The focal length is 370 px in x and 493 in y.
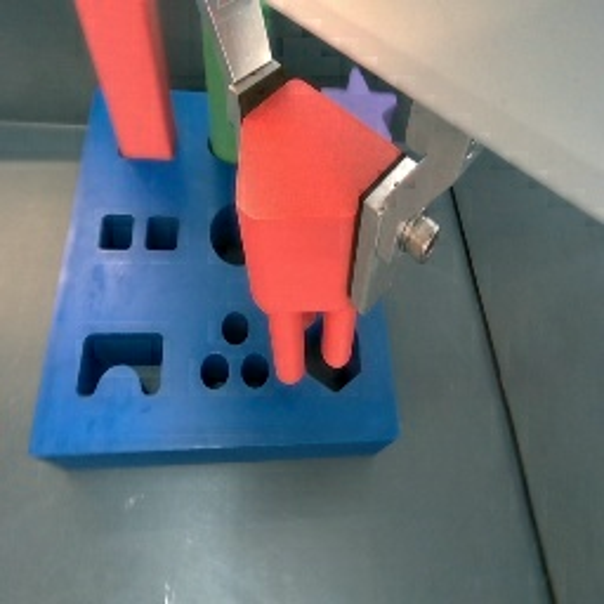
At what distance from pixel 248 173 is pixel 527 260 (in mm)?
298

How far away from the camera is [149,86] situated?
248 mm

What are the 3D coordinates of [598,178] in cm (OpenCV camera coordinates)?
(5.1, -1.6, 6.2)

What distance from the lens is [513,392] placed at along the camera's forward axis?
0.309 metres

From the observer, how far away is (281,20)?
322 mm

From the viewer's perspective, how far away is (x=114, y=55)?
23.2 cm

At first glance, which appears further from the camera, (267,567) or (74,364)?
(267,567)

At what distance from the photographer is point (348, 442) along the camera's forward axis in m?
0.240

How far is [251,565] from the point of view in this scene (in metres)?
0.253

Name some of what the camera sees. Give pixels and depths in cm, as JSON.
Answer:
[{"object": "large flat blue board", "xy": [142, 355], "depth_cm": 26.8}]

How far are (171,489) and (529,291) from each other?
315 mm

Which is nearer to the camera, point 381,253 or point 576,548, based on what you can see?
point 381,253

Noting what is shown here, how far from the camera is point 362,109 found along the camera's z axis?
19.9 centimetres

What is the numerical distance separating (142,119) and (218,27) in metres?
0.172

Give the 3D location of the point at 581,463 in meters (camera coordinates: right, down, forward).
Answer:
(0.211, 0.089, 0.269)

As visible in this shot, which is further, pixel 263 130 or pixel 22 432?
pixel 22 432

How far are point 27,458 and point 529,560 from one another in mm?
373

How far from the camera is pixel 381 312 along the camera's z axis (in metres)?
0.274
